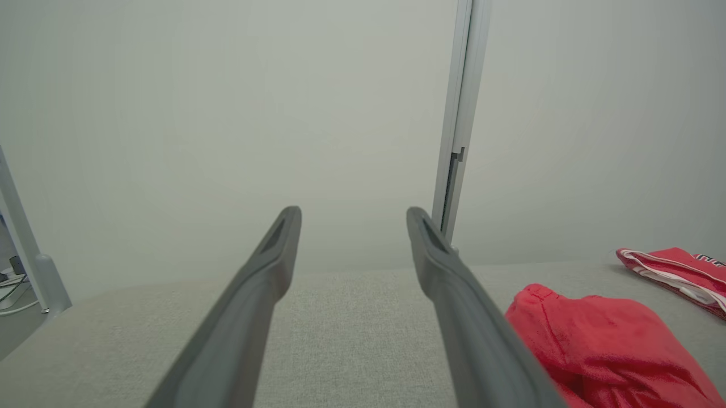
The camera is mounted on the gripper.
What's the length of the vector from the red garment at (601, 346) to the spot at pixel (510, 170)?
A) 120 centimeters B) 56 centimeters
B
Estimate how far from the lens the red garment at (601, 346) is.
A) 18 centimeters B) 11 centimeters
A
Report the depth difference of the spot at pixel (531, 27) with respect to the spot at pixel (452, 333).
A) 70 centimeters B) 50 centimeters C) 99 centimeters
B
